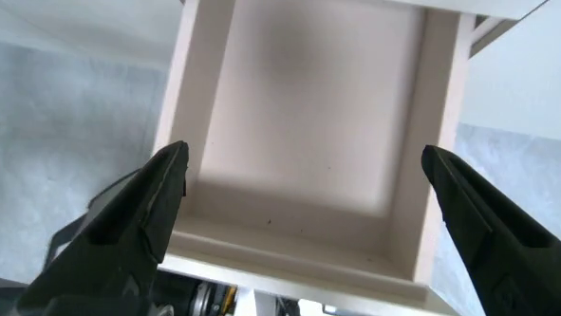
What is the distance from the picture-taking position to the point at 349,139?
1.540 ft

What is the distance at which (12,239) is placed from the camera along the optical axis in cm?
94.7

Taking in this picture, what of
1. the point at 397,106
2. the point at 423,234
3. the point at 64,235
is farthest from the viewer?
the point at 64,235

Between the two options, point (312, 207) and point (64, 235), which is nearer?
point (312, 207)

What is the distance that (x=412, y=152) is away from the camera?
1.355 ft

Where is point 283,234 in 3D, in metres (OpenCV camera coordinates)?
(0.004, 0.115, 0.465)

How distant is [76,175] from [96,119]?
0.586 feet

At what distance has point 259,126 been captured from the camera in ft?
1.59

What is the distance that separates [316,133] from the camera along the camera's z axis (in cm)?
47.5

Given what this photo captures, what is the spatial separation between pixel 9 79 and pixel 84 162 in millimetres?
356

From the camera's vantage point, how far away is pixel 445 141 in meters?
0.34

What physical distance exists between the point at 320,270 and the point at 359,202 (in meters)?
0.15

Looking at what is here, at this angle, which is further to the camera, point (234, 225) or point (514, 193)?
point (514, 193)

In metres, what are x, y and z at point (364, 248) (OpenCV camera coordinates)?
(0.125, 0.135, 0.461)

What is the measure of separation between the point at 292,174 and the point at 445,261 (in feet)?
2.01

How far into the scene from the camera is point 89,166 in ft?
3.04

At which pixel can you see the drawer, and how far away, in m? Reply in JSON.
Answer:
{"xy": [305, 133], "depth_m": 0.477}

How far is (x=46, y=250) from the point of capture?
939mm
